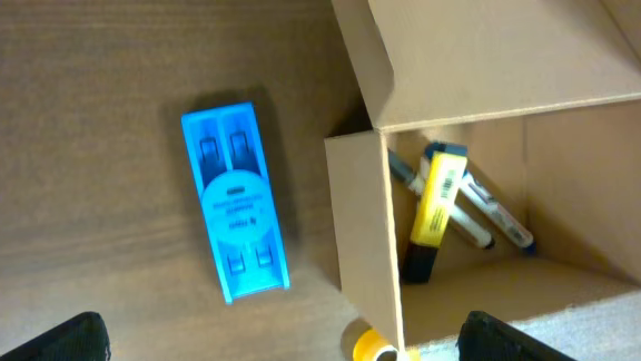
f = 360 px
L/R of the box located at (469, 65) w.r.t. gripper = Right
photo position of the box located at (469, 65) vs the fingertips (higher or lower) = Higher
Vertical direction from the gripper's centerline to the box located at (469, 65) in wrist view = Up
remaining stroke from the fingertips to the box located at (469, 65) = 0.163 m
